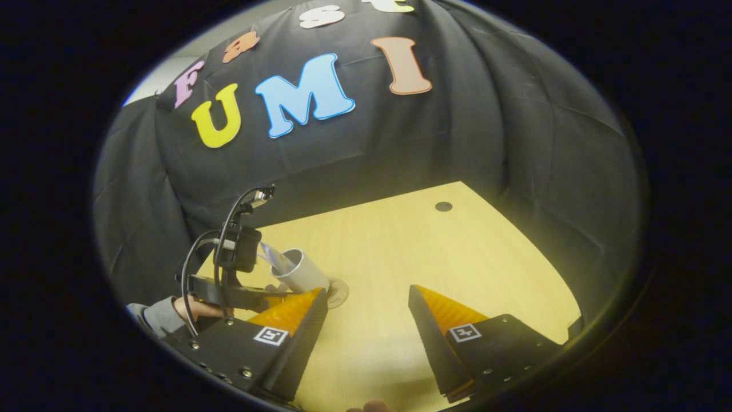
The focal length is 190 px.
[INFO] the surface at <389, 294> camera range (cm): 32.7
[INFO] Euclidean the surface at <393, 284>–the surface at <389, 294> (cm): 2.8
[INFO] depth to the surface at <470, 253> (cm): 35.6
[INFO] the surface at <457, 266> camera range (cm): 33.9
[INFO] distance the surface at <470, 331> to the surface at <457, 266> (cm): 31.3
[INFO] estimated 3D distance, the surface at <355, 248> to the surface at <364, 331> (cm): 25.3
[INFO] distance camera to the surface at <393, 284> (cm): 34.7
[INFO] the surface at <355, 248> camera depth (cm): 47.9
